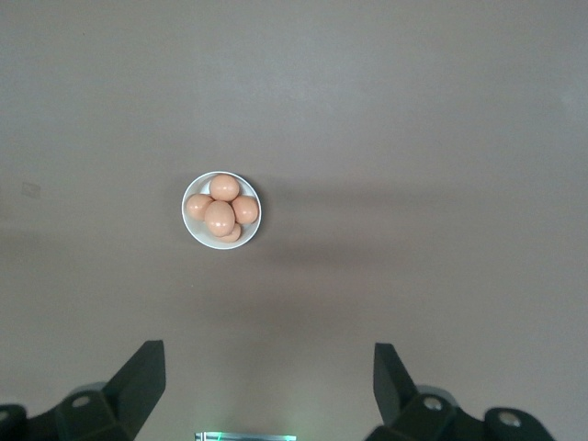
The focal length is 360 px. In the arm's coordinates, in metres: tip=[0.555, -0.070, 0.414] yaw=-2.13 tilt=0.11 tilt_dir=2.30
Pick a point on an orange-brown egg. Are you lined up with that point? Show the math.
Orange-brown egg: pixel (219, 216)
Where the gripper would land: (294, 201)
Offset right in the image: about -0.107 m
Offset up in the image: about -0.010 m
Image right, in the arm's axes = (cos(yaw), sin(yaw)) = (cos(-2.13), sin(-2.13)) = (-0.531, -0.848)
Image up, in the arm's axes = (-sin(yaw), cos(yaw)) = (0.848, -0.531)
Move = offset right * image right + offset up * image up = -0.107 * (-0.531, -0.848) + (-0.010) * (0.848, -0.531) = (0.048, 0.096) m
Target = tip + move = (0.555, -0.070) + (0.048, 0.096) = (0.603, 0.026) m
Length of the move = sqrt(0.048^2 + 0.096^2) = 0.107 m
Lined up (within 0.02 m)? 0.107 >= 0.02, so no
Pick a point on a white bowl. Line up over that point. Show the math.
White bowl: pixel (197, 227)
Where the gripper would land: (294, 201)
Offset right in the image: about -0.150 m
Offset up in the image: about -0.034 m
Image right, in the arm's axes = (cos(yaw), sin(yaw)) = (cos(-2.13), sin(-2.13)) = (-0.531, -0.848)
Image up, in the arm's axes = (-sin(yaw), cos(yaw)) = (0.848, -0.531)
Move = offset right * image right + offset up * image up = -0.150 * (-0.531, -0.848) + (-0.034) * (0.848, -0.531) = (0.051, 0.145) m
Target = tip + move = (0.555, -0.070) + (0.051, 0.145) = (0.606, 0.075) m
Length of the move = sqrt(0.051^2 + 0.145^2) = 0.154 m
Lined up before the move (within 0.02 m)? 0.154 >= 0.02, so no
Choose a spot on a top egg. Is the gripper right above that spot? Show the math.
Top egg: pixel (223, 184)
Where the gripper would land: (294, 201)
Offset right in the image: about -0.103 m
Offset up in the image: about 0.034 m
Image right, in the arm's axes = (cos(yaw), sin(yaw)) = (cos(-2.13), sin(-2.13)) = (-0.531, -0.848)
Image up, in the arm's axes = (-sin(yaw), cos(yaw)) = (0.848, -0.531)
Move = offset right * image right + offset up * image up = -0.103 * (-0.531, -0.848) + 0.034 * (0.848, -0.531) = (0.084, 0.069) m
Target = tip + move = (0.555, -0.070) + (0.084, 0.069) = (0.639, -0.001) m
Length of the move = sqrt(0.084^2 + 0.069^2) = 0.109 m
Lined up (within 0.02 m)? 0.109 >= 0.02, so no
